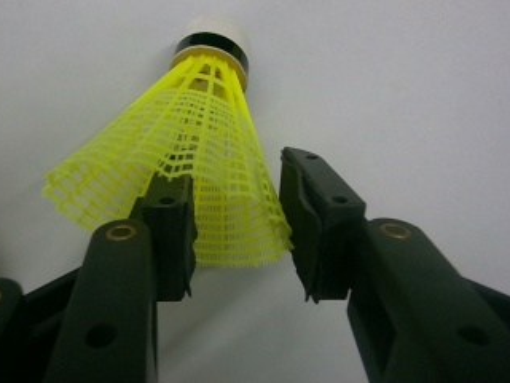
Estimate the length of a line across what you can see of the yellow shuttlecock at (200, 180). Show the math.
True span ≈ 5.8 cm
Opposite edges: (128, 107), (278, 259)
Apparent span = √((278 − 128)² + (259 − 107)²) = 214 px
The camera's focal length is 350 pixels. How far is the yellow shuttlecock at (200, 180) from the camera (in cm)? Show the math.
Depth = focal length × true span ÷ apparent span = 350 × 5.8 ÷ 214 = 9.5 cm
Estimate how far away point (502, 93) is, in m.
0.15
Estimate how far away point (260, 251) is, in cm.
9.5
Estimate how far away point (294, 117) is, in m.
0.14
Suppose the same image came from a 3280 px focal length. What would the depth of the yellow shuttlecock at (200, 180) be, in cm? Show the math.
Depth = focal length × true span ÷ apparent span = 3280 × 5.8 ÷ 214 = 88.9 cm
